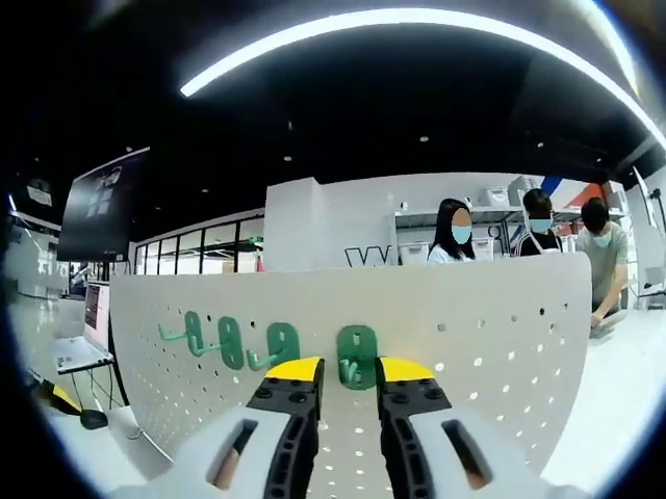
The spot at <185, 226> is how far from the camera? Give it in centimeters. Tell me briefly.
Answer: The depth of the spot at <185, 226> is 406.9 centimetres.
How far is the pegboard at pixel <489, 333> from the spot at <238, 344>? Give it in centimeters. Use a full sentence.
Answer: The segment joining the pegboard at pixel <489, 333> and the spot at <238, 344> has a length of 18.0 centimetres.
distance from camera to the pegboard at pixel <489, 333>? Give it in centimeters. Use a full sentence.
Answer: The camera is separated from the pegboard at pixel <489, 333> by 11.0 centimetres.
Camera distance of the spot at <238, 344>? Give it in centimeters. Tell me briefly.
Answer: The depth of the spot at <238, 344> is 14.9 centimetres.
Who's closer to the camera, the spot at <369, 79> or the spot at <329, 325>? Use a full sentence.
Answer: Looking at the spot at <369, 79> and the spot at <329, 325>, the camera sits closer to the spot at <329, 325>.
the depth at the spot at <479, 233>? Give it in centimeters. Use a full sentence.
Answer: From the lens, the spot at <479, 233> is about 247.5 centimetres away.
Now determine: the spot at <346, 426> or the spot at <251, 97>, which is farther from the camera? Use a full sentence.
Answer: When the spot at <346, 426> and the spot at <251, 97> are compared by camera distance, the farther is the spot at <251, 97>.
